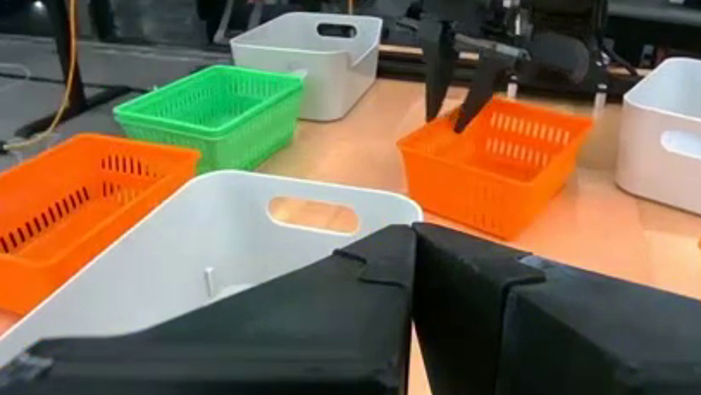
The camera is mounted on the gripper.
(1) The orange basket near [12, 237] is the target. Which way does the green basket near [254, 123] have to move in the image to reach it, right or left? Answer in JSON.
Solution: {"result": "left"}
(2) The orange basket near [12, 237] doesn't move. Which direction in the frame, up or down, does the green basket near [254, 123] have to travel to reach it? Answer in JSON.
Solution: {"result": "down"}
